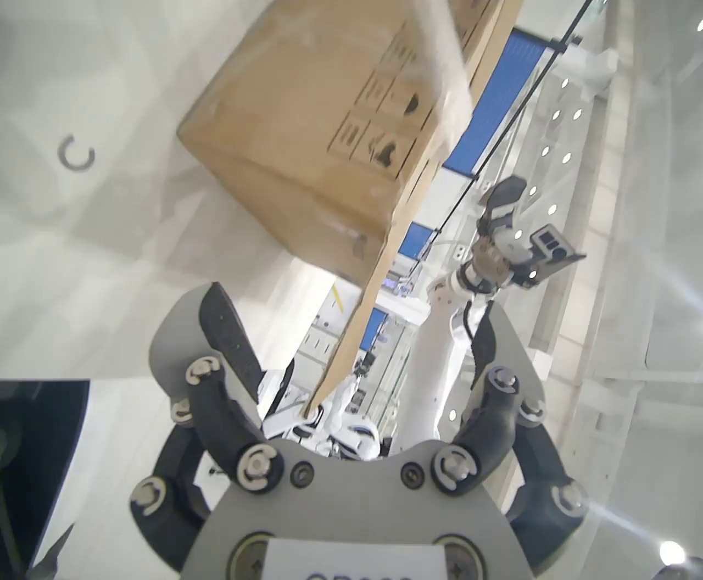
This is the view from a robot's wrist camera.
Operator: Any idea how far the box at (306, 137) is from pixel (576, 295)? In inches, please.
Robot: 306.0 in
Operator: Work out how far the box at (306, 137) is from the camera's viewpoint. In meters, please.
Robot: 0.164 m
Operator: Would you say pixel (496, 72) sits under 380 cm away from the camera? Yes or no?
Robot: Yes
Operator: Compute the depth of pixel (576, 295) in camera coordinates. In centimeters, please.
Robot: 598.7 cm
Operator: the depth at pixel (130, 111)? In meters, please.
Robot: 0.141 m
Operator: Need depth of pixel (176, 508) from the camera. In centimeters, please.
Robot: 6.2 cm
